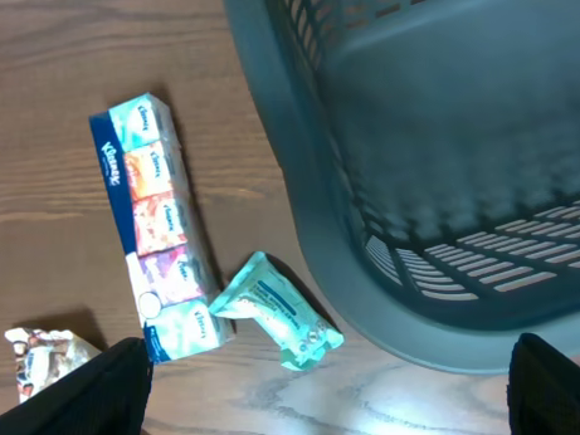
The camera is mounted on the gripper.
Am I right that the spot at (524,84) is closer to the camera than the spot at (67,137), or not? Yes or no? yes
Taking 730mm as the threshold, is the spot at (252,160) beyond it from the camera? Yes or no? no
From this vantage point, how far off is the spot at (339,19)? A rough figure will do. 405mm
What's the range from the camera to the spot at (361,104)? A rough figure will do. 409mm
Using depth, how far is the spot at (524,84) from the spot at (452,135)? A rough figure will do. 85mm
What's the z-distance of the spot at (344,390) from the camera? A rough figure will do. 431mm
